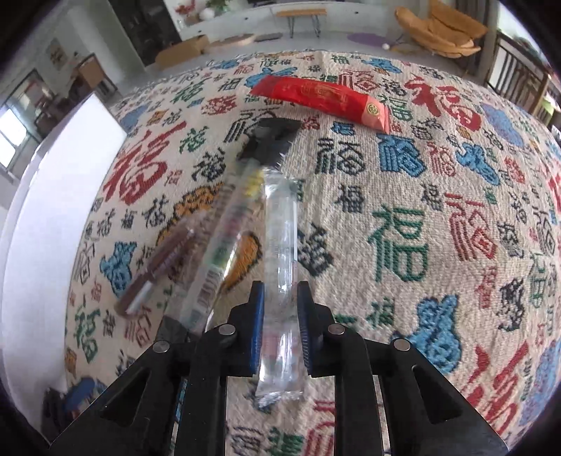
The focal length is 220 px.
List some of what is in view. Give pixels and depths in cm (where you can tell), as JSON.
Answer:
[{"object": "long clear packet", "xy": [281, 253]}, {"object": "cloth", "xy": [403, 218], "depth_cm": 13.4}, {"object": "long dark-ended packet", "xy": [228, 225], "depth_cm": 14.0}, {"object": "brown packet", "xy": [158, 270], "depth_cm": 13.7}, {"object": "red packet", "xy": [323, 98], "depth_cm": 16.5}]

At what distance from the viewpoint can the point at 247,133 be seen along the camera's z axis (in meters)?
0.19

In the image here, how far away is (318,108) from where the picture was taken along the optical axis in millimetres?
175

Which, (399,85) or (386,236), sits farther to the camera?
(399,85)

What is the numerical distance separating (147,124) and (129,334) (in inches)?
11.27

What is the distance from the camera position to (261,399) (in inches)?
4.11

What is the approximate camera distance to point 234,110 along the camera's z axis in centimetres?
21.7

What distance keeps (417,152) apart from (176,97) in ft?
1.13

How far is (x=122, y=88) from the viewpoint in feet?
6.60

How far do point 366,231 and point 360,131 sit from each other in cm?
10.1

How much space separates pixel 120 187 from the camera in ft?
0.67

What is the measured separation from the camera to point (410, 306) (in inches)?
4.37

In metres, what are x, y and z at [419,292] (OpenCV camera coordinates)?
(0.090, 0.038, 0.113)

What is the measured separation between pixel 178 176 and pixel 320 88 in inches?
6.15

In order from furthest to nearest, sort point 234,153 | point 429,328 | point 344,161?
1. point 234,153
2. point 344,161
3. point 429,328

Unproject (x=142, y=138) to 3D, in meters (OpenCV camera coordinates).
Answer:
(-0.188, -0.131, 0.240)

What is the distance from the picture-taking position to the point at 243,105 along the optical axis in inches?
8.62

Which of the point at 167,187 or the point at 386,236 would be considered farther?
the point at 167,187
